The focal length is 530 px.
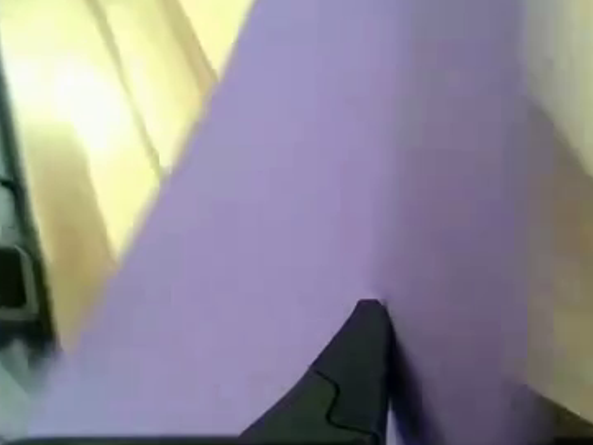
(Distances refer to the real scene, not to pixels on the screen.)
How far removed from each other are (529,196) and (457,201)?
0.021 meters

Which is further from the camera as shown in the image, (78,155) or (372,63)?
(78,155)

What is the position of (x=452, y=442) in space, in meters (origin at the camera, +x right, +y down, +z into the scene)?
(0.019, 0.027, 0.063)

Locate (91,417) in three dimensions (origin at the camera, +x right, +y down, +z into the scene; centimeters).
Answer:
(-8.9, 8.6, 23.9)

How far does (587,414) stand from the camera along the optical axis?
0.410 ft

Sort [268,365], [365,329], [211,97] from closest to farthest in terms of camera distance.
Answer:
[365,329] < [268,365] < [211,97]

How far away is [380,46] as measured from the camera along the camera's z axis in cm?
19.0

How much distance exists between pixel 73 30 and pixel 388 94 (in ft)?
0.760

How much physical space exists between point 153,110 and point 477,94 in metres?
0.160

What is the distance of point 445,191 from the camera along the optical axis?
0.162 m

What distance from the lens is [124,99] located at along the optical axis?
281mm

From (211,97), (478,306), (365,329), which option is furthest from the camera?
(211,97)

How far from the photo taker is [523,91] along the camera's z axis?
0.505 feet

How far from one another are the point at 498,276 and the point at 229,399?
107 millimetres

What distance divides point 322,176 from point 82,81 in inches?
7.27

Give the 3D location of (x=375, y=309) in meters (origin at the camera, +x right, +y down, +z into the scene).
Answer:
(0.015, 0.016, 0.098)

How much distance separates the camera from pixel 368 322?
0.090 m

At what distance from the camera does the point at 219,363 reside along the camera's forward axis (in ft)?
0.663

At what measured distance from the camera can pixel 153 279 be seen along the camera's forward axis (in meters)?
0.235

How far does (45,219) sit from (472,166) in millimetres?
236

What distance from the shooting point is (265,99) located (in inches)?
8.61

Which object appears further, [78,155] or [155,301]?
[78,155]

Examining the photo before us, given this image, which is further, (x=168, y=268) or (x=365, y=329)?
(x=168, y=268)
